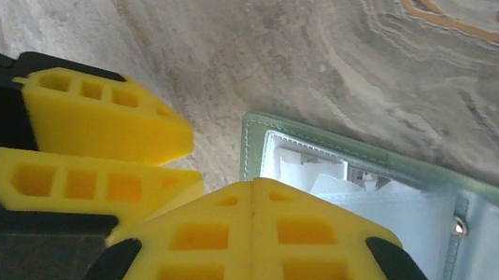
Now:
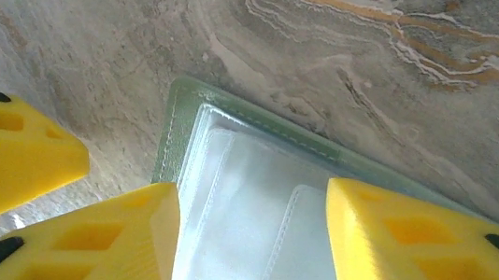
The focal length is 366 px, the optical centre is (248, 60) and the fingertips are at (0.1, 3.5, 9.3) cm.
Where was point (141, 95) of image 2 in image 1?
[255, 98]
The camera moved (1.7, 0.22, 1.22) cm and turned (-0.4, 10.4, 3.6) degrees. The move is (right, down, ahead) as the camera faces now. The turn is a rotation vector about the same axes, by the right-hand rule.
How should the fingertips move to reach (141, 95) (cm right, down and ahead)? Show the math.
Match in image 1: (255, 98)
Lens distortion: small
Without the rotation = (255, 98) rotated by (0.4, -10.4, -3.6) degrees = (190, 97)
Disparity in x = 190 − 141 = 49 px
Pixels from centre = 190 − 248 = -58 px
Depth = (focal length × move right − pixels from centre × move ahead) / disparity = (366 × 1.7 − (-58) × 1.22) / 49 = (622.2 − (-70.76)) / 49 = 692.96 / 49 = 14.1 cm
Right of the camera = (x − centre x) × depth / focal length = (141 − 248) × 14.1 / 366 = -4.1 cm
Down from the camera = (y − centre y) × depth / focal length = (95 − 60) × 14.1 / 366 = 1.3 cm
From the fingertips = (right, down, depth) − fingertips = (-4.1, 1.3, 14.1) − (0.1, 3.5, 9.3) = (-4.2, -2.2, 4.8) cm
Between the fingers? no
